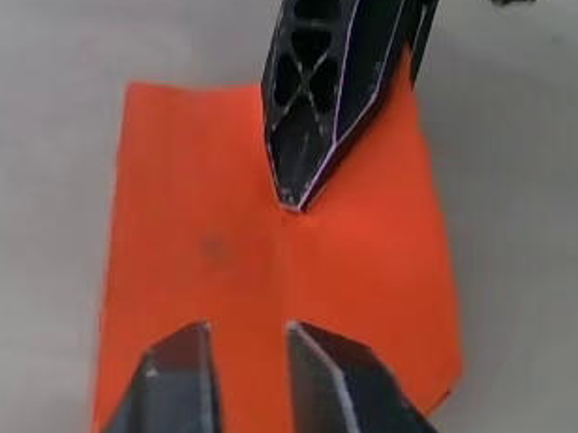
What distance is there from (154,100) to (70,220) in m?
0.043

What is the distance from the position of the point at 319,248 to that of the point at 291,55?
42 mm

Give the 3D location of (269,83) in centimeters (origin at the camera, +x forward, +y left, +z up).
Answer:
(17.2, 0.5, 3.0)

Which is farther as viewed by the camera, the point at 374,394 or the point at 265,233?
the point at 265,233

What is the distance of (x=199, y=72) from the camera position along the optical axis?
0.197m

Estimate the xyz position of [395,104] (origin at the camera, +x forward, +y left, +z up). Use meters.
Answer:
(0.166, -0.022, 0.024)

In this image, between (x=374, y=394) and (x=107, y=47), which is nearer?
(x=374, y=394)

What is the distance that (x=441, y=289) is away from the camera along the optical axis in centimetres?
15.3

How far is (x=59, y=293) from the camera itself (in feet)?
0.478

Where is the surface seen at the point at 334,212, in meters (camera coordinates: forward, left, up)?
(0.165, -0.010, 0.001)

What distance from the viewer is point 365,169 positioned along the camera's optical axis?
165 millimetres

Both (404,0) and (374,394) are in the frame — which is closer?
(374,394)

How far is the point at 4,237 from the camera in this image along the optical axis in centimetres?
14.9

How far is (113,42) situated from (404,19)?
0.253 ft

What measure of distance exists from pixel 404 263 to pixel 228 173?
4.7cm

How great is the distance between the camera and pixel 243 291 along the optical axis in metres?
0.157

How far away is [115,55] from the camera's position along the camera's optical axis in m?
0.192

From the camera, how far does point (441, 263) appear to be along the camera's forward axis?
155 millimetres

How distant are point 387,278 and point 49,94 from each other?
0.091 metres

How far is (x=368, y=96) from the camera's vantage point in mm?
159
